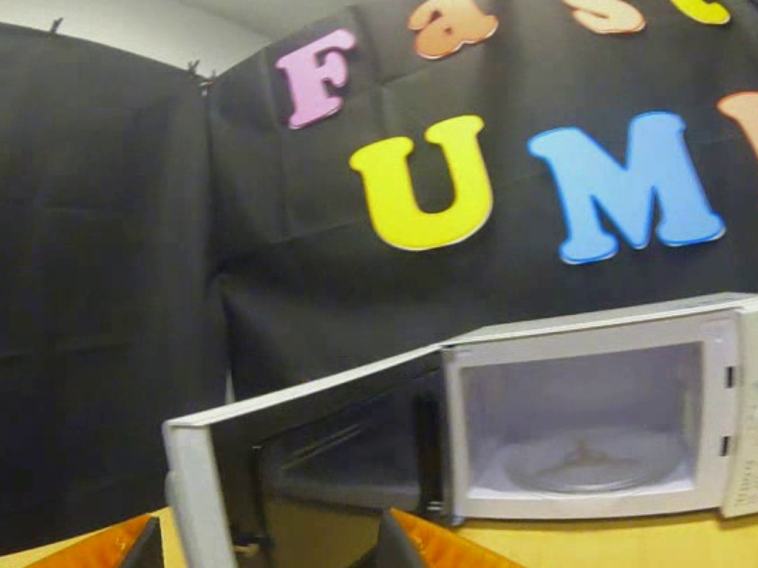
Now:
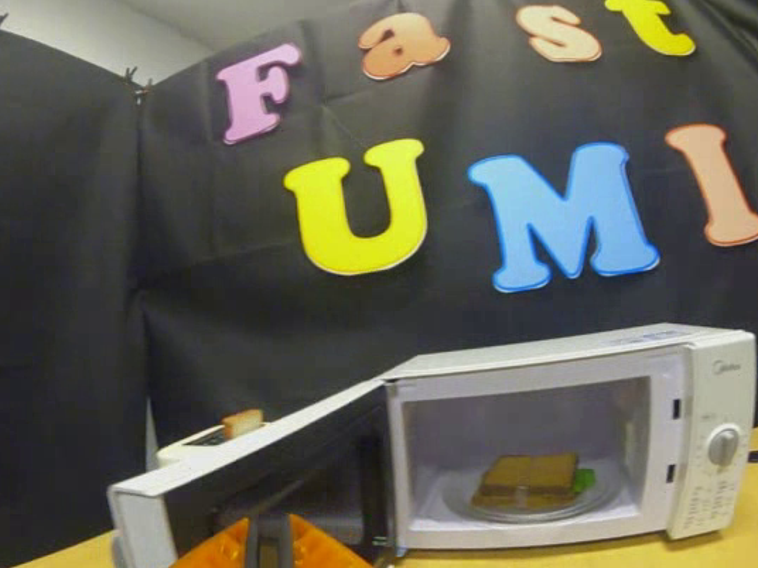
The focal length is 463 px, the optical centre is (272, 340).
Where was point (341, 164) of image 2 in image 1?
[404, 143]
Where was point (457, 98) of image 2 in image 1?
[510, 73]
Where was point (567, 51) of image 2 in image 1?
[611, 23]
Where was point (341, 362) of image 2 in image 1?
[415, 337]
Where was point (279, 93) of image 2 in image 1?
[338, 78]
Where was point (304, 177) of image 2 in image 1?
[369, 157]
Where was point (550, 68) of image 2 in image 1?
[597, 40]
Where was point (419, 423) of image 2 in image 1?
[477, 390]
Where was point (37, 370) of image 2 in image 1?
[122, 351]
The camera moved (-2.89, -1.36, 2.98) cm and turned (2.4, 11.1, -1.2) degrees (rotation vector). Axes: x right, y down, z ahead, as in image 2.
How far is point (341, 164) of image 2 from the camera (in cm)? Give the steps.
Match in image 1: (404, 143)
Lens distortion: too large to triangulate
Estimated depth ≈ 94.0 cm
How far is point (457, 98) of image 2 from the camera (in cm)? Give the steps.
Match in image 1: (510, 73)
Lens distortion: too large to triangulate
Estimated depth ≈ 79.8 cm
